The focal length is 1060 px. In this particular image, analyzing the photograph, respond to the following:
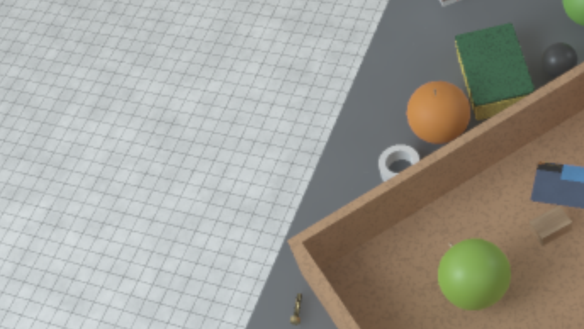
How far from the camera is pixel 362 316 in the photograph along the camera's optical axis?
1144mm

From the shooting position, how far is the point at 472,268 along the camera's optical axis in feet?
3.49

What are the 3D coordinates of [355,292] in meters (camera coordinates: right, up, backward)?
(0.070, -0.140, -1.161)

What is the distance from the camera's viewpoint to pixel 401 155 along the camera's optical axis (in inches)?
48.89

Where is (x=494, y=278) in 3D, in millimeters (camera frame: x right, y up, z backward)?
(206, -116, -1067)

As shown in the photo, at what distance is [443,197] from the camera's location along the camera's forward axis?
1.21 meters

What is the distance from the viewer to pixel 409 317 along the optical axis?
1.13 metres

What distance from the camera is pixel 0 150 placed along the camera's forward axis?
238.5cm

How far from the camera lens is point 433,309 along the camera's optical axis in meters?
1.13

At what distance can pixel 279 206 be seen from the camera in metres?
2.14

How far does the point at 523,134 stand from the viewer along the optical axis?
120.2 centimetres
